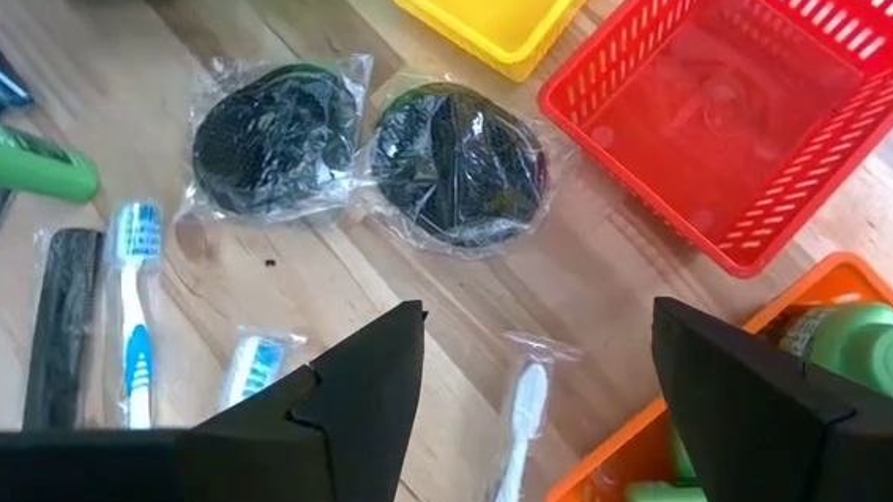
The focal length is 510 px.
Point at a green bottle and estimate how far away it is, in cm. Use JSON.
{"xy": [30, 166], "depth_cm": 25.2}
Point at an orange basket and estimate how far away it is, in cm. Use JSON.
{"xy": [630, 460], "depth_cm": 23.3}
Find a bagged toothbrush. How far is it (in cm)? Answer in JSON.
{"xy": [541, 352], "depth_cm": 25.2}
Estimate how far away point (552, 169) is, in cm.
26.5
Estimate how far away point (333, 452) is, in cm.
6.0
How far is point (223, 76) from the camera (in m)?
0.294
